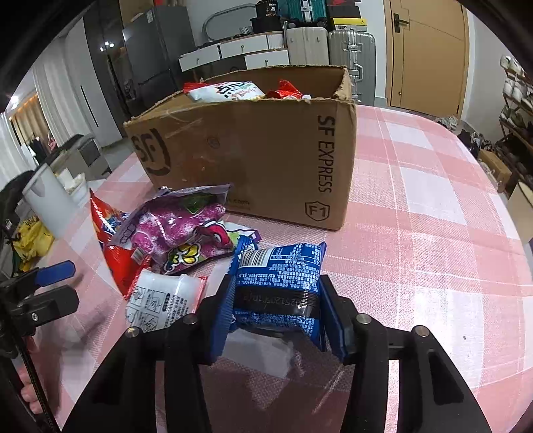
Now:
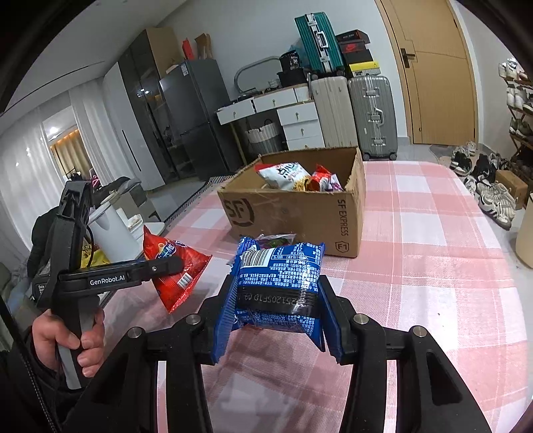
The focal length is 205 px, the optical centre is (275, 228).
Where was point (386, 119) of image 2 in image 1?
[365, 76]
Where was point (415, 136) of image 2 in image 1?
[393, 98]
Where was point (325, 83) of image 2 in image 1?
[302, 32]
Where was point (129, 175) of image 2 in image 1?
[84, 132]
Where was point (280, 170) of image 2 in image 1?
[221, 88]
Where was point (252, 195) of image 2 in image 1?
[162, 121]
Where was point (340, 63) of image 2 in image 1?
[323, 14]
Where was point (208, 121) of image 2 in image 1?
[168, 68]
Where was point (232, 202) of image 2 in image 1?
[140, 138]
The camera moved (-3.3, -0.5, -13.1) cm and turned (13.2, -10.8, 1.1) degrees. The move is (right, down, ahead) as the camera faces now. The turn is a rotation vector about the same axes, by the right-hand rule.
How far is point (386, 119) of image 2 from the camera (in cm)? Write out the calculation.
Match in image 1: (365, 76)
Lens distortion: too large to triangulate
Depth by eye ≈ 152.0 cm
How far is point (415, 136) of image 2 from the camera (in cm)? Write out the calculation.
Match in image 1: (393, 98)
Lens distortion: too large to triangulate
Depth by eye ≈ 185.0 cm
